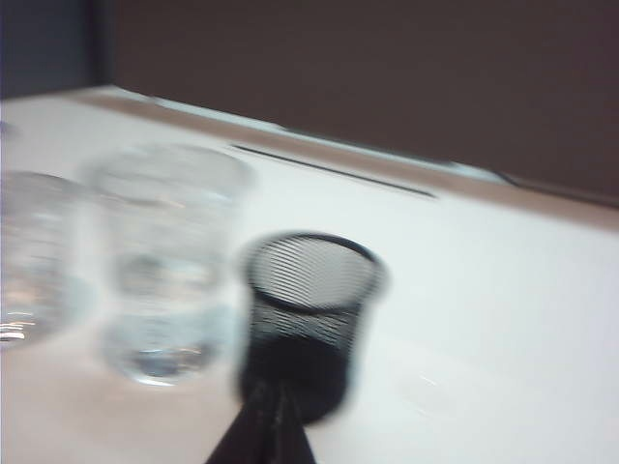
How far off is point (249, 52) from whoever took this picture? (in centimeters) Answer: 84.4 cm
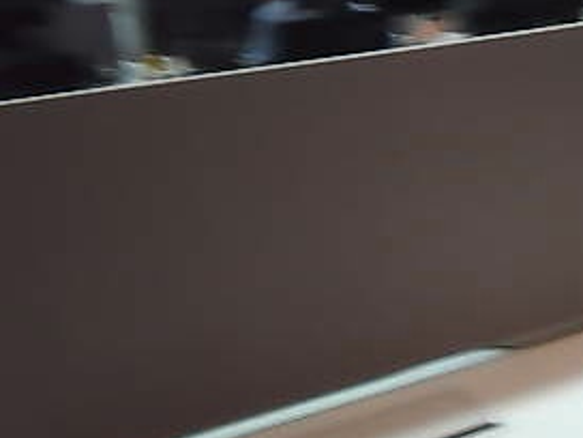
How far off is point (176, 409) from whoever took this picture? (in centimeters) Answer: 93.1 cm
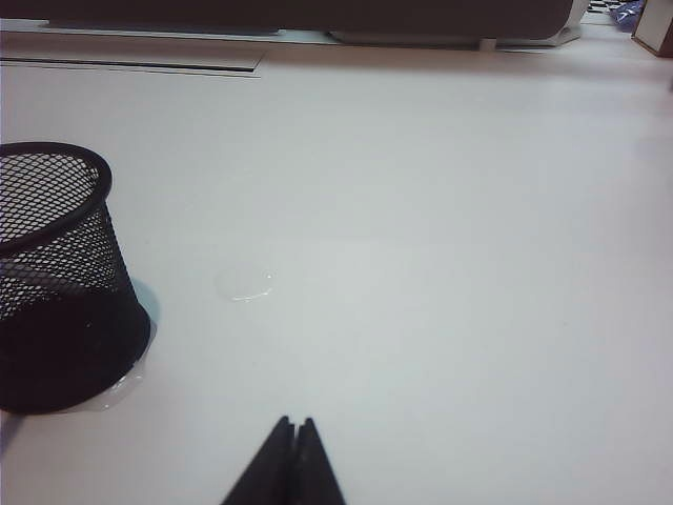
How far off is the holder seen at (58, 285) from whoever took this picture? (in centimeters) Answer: 20.6 cm
